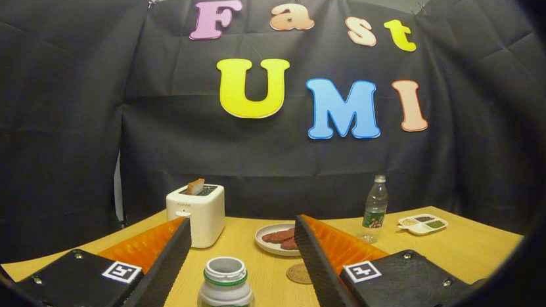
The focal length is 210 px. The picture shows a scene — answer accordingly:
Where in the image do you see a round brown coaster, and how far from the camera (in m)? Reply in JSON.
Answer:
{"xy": [298, 274], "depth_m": 0.383}

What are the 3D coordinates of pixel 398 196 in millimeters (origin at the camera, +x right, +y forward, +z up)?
(590, 845, -247)

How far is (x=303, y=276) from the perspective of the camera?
14.72 inches

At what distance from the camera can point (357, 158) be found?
33.25 inches

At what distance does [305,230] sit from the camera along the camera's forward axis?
0.135 m

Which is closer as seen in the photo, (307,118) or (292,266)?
(292,266)

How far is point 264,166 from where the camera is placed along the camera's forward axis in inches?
33.09

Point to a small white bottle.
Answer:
(225, 302)

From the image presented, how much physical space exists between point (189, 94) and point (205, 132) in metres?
0.208

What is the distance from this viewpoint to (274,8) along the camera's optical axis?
84.6 cm

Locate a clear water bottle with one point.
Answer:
(374, 209)

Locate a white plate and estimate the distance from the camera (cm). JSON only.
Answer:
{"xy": [267, 248], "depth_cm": 50.0}

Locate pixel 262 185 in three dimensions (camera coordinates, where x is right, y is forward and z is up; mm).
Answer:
(-40, 840, -147)

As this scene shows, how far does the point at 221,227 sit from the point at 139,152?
56.3cm

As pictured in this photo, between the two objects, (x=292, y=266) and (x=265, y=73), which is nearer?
(x=292, y=266)

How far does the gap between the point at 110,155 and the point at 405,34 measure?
172.4 cm

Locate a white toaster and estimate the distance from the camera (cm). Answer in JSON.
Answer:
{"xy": [196, 213], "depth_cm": 44.7}

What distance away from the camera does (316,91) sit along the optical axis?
0.845 metres

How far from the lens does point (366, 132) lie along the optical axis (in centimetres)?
84.8

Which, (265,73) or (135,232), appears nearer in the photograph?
(135,232)

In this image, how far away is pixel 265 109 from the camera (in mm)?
840

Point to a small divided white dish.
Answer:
[422,224]

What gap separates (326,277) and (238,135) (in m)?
0.788
